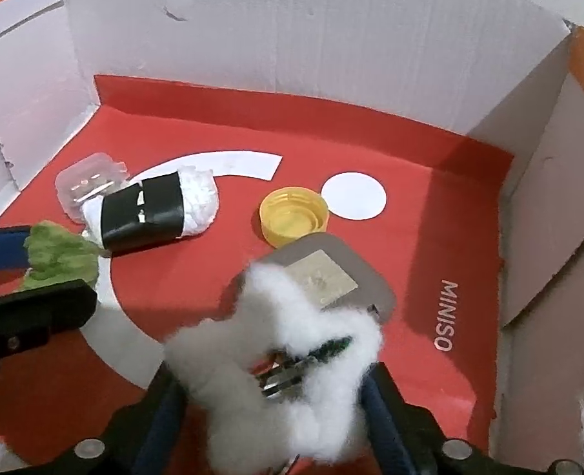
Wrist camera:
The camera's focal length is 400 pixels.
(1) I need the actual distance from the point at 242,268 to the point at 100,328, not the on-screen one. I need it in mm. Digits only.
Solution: 65
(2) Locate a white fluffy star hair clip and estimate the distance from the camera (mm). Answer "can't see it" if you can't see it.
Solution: 273,368, 109 millimeters
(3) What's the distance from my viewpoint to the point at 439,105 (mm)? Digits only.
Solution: 185
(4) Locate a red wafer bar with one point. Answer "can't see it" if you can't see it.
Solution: can't see it
